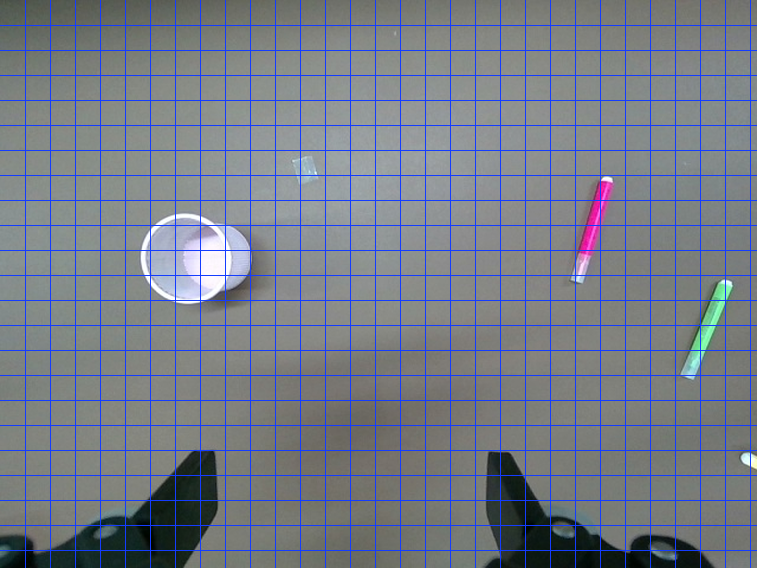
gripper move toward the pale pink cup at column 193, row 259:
Left by 207 mm, up by 64 mm, forward by 367 mm.
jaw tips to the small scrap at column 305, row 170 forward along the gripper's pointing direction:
384 mm.
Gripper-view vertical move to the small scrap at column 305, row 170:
Up.
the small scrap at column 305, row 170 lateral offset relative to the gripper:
Left by 79 mm.
